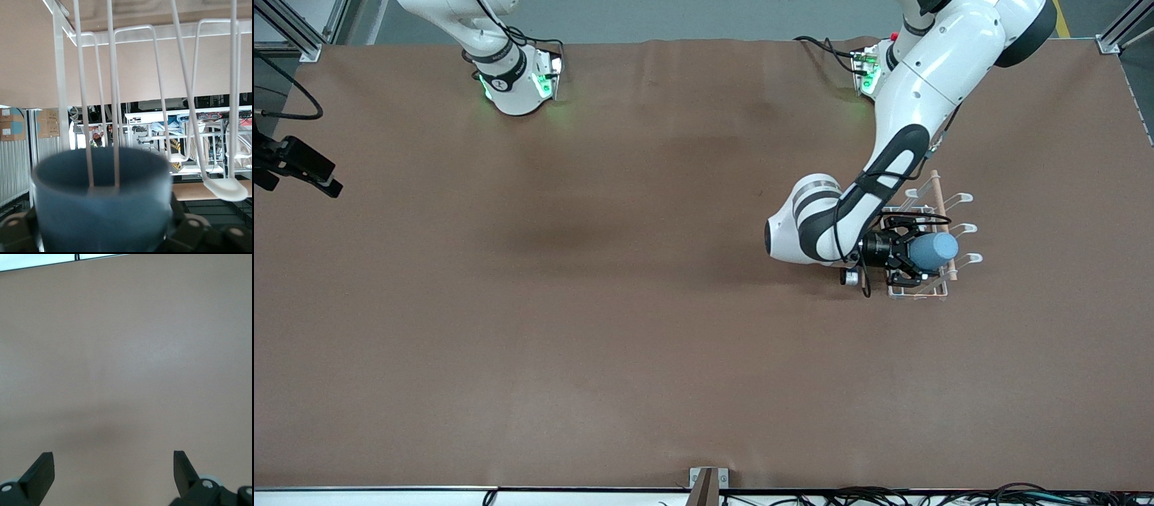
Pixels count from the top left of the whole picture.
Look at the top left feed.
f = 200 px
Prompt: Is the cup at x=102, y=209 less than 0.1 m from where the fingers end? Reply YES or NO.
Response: YES

